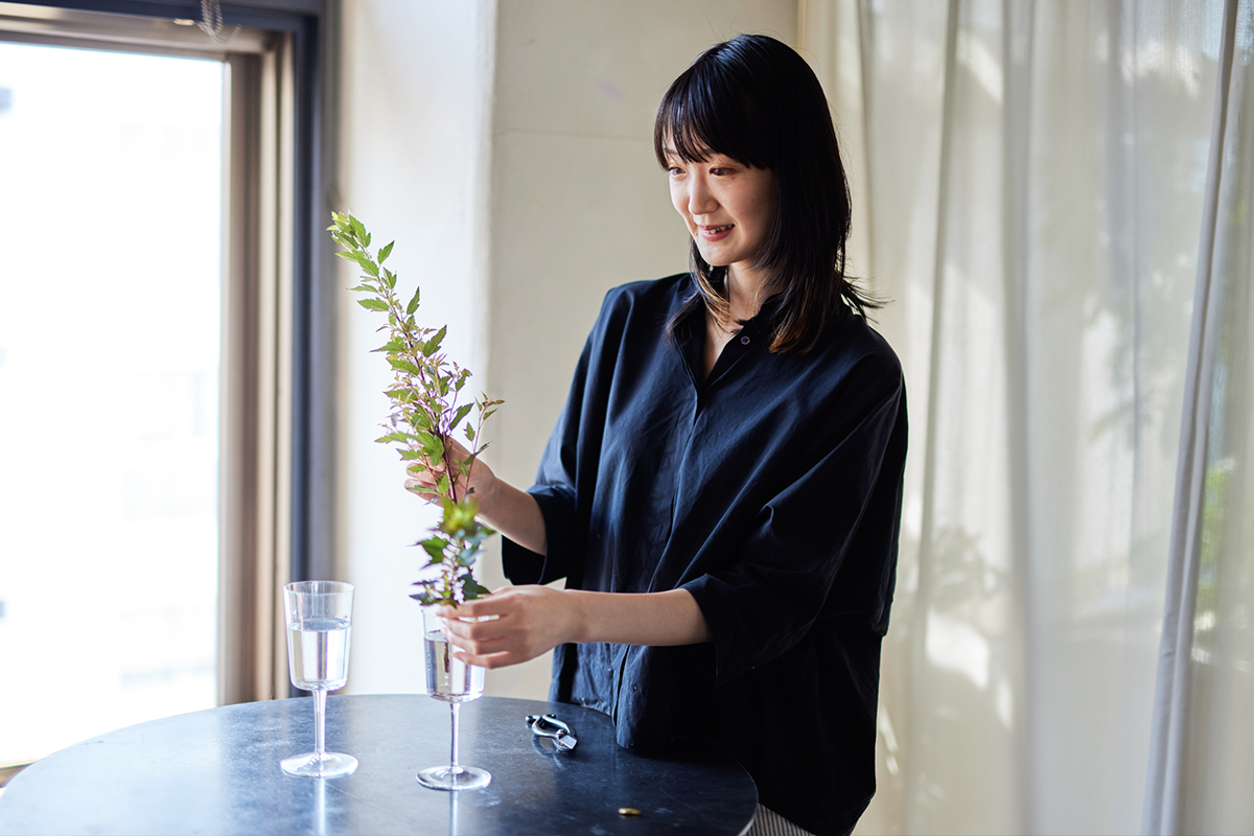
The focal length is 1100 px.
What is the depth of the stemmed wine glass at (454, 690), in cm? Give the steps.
Endpoints: (438, 605), (437, 788)
Real span: about 17.3 cm
Apparent span = sqrt((438 - 437)^2 + (788 - 605)^2) = 183 px
Depth = focal length * real span / apparent span = 1100 * 17.3 / 183 = 104.0 cm
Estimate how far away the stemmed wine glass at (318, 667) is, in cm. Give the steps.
Endpoints: (319, 581), (318, 778)
Real span: about 19.0 cm
Apparent span = sqrt((319 - 318)^2 + (778 - 581)^2) = 197 px
Depth = focal length * real span / apparent span = 1100 * 19.0 / 197 = 106.1 cm
